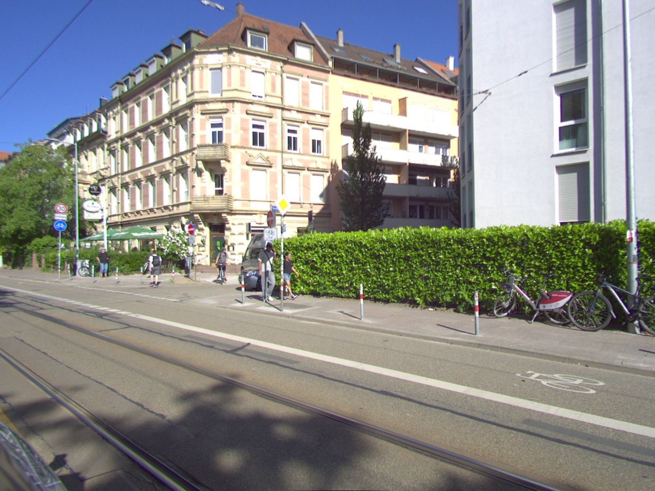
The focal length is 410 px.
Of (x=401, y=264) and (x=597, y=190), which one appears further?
(x=597, y=190)

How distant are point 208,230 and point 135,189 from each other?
11698 mm

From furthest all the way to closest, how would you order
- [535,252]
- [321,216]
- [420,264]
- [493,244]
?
[321,216]
[420,264]
[493,244]
[535,252]

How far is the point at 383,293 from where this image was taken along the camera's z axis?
11209mm

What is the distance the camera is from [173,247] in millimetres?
28477

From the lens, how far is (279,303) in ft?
40.2

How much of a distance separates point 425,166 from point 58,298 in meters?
28.1

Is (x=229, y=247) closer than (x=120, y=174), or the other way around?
(x=229, y=247)

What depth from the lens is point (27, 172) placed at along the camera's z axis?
36632 mm

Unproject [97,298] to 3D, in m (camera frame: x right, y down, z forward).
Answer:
(-8.57, 1.92, 15.61)

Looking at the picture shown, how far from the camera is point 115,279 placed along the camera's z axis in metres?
21.5

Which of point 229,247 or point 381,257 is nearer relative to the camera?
point 381,257

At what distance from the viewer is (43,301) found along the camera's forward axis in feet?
48.6

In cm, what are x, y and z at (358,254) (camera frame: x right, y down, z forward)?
(91, 24, 1177)

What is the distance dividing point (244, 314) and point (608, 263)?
8499mm

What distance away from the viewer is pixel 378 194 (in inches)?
1088

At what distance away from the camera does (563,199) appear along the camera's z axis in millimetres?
13420

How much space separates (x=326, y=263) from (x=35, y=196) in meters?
34.7

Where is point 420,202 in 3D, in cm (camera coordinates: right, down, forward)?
(834, -372, 3616)

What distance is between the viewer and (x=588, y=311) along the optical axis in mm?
7681

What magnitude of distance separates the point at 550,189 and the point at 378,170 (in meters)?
16.0

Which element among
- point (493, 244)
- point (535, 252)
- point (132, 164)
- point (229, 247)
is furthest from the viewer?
point (132, 164)

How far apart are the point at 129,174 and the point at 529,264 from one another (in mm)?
36947
